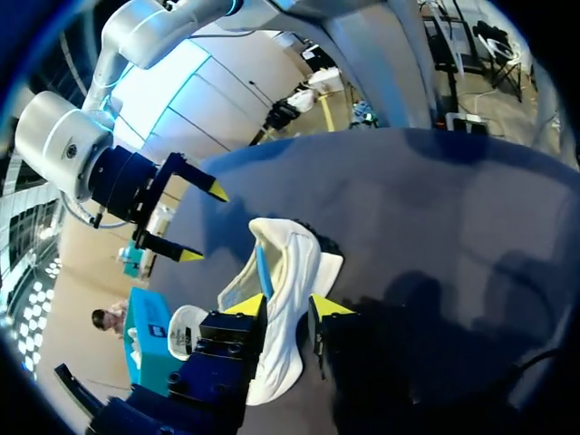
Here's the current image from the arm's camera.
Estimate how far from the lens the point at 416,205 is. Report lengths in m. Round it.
0.2

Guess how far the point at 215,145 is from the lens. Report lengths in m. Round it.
2.0

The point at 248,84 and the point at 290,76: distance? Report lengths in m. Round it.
0.7

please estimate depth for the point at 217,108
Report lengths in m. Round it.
1.8

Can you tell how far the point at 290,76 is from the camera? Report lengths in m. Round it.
2.2

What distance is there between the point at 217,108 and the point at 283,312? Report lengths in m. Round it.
2.3

